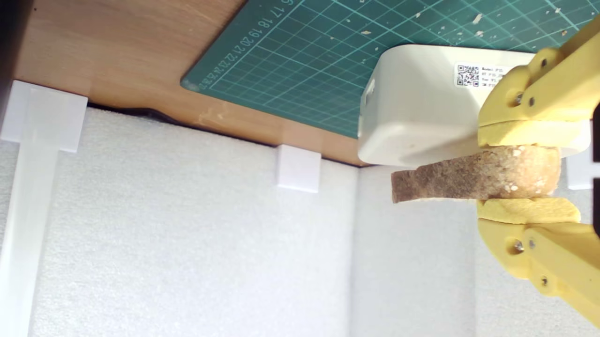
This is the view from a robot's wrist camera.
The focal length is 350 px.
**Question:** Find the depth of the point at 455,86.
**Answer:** 234 millimetres

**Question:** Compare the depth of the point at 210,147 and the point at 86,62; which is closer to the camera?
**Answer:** The point at 86,62

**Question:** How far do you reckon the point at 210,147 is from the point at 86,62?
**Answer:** 206 millimetres

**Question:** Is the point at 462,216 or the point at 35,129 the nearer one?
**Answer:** The point at 35,129

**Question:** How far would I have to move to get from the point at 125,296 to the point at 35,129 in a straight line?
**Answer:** 222 millimetres

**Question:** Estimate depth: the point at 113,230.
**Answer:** 433 millimetres

